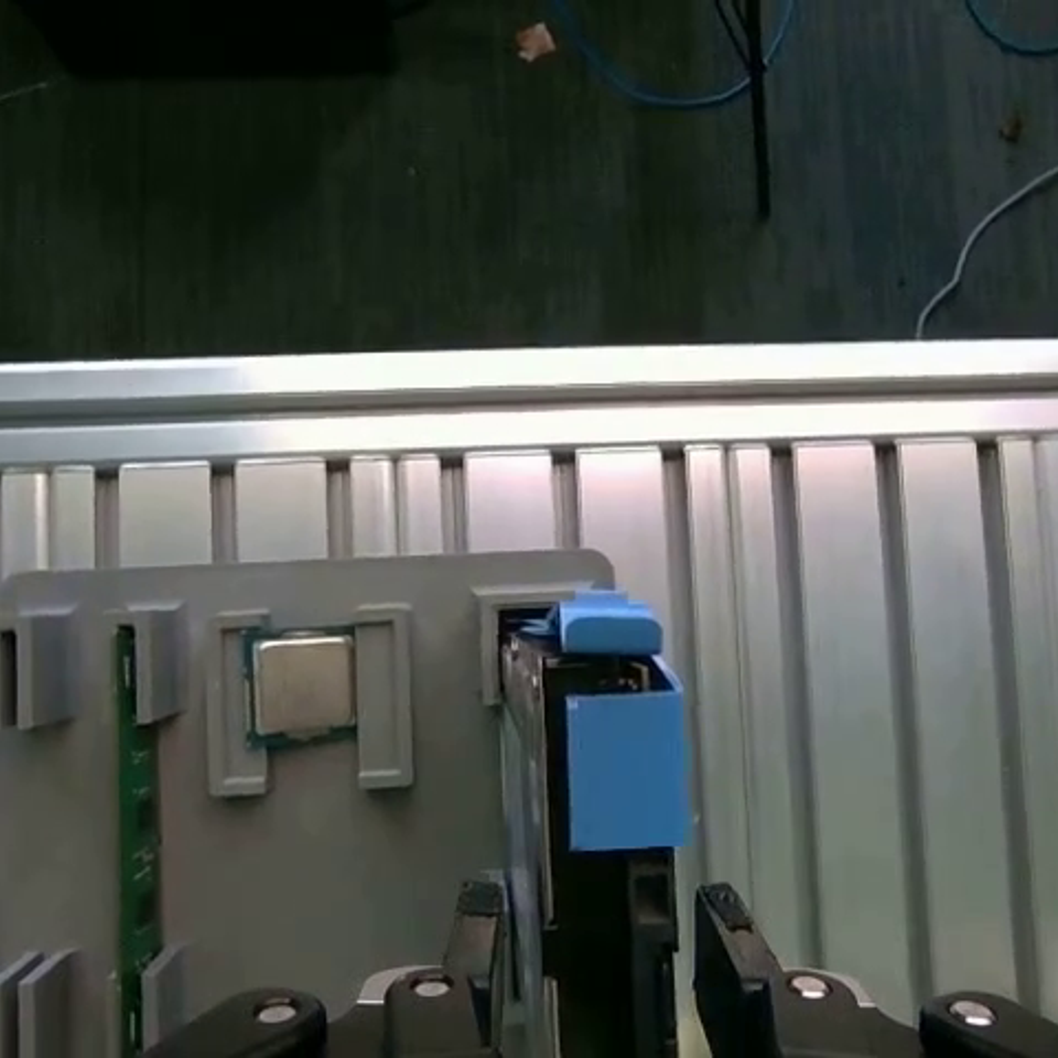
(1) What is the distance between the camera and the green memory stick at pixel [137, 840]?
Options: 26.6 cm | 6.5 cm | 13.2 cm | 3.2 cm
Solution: 26.6 cm
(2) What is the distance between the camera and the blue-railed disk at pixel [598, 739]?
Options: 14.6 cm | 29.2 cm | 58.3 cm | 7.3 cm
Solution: 14.6 cm
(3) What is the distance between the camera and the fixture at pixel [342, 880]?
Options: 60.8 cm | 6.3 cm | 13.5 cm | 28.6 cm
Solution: 28.6 cm
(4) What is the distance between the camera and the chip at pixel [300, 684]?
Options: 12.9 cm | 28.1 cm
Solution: 28.1 cm
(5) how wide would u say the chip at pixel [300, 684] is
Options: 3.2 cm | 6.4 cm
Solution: 3.2 cm
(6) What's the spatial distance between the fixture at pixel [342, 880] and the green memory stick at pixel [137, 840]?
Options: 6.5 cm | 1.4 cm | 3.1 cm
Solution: 6.5 cm
